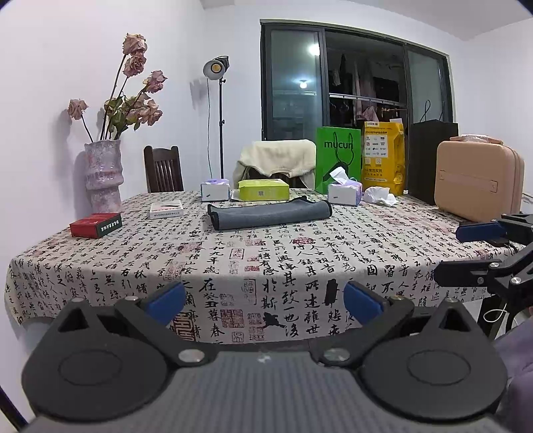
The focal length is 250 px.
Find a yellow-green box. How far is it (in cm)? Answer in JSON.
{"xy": [264, 190], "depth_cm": 85.2}
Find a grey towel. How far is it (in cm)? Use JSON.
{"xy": [270, 215], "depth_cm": 57.7}
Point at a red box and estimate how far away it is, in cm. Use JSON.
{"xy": [96, 225], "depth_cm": 48.2}
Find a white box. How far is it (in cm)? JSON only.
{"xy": [166, 209], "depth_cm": 66.5}
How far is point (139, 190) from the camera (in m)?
1.120
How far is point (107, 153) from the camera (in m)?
0.638
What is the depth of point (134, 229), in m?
0.562
